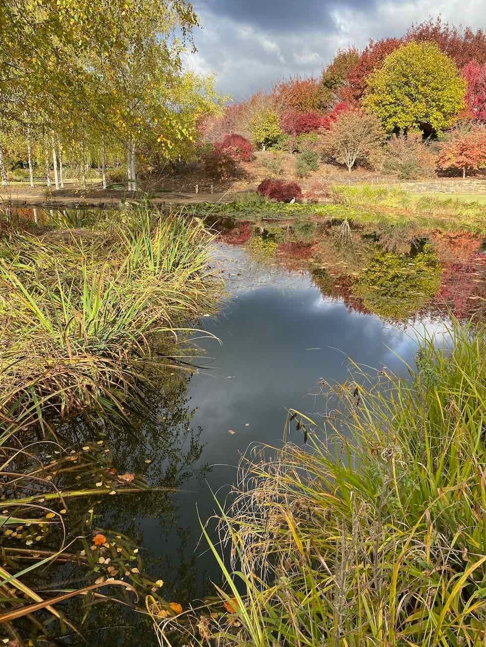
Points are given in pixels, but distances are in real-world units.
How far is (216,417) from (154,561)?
145 cm

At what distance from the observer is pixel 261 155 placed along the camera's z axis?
92.4 ft

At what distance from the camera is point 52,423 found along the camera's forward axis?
10.7 feet

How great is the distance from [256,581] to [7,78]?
6.77 metres

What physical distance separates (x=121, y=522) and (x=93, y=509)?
0.62 feet

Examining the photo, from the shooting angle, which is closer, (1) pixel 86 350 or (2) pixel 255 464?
(2) pixel 255 464

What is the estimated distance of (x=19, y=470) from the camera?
2.72 metres

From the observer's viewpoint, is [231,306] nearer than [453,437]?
No

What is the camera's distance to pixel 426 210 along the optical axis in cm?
1650

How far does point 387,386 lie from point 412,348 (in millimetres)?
1292

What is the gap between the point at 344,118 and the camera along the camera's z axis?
23.7 metres

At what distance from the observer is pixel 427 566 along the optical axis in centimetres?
146

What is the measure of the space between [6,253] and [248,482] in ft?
13.8

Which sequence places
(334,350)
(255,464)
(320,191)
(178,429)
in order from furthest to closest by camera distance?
(320,191), (334,350), (178,429), (255,464)

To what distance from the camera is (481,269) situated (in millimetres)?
8270

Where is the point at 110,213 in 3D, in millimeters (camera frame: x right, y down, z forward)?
(-2563, -2135, 8408)

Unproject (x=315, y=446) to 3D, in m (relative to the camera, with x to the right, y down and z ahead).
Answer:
(0.39, 0.66, 2.36)

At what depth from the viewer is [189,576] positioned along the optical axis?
211 cm

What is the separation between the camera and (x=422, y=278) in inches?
303

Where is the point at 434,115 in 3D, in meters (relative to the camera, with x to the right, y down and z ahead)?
(11.25, -12.24, 25.32)

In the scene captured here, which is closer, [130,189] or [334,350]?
[334,350]

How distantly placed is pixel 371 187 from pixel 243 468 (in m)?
19.0

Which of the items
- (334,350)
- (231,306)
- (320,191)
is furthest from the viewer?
(320,191)
